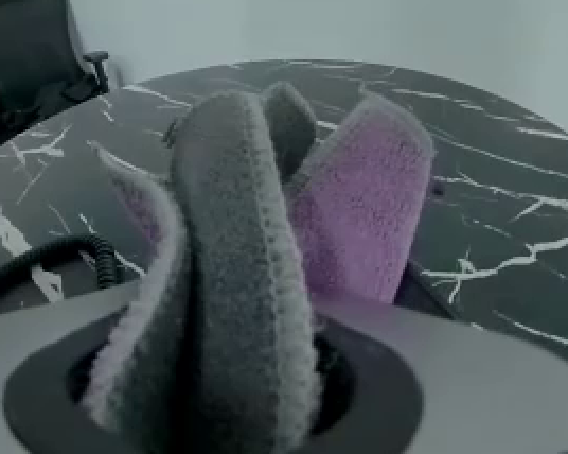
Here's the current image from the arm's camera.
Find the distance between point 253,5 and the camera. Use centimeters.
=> 69.1
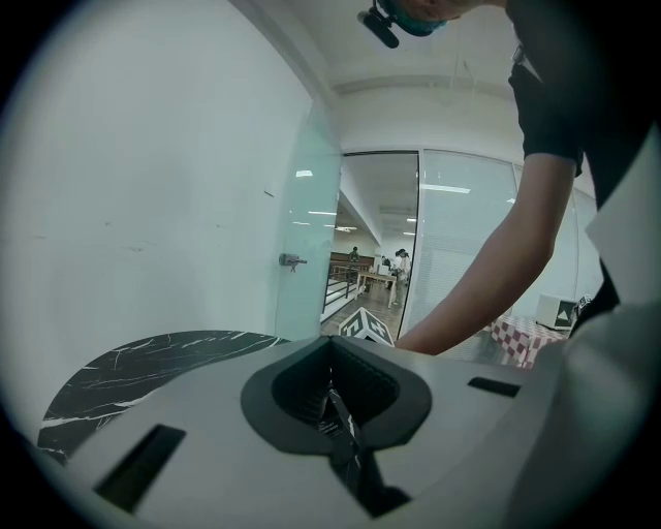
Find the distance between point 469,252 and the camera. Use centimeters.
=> 118.8
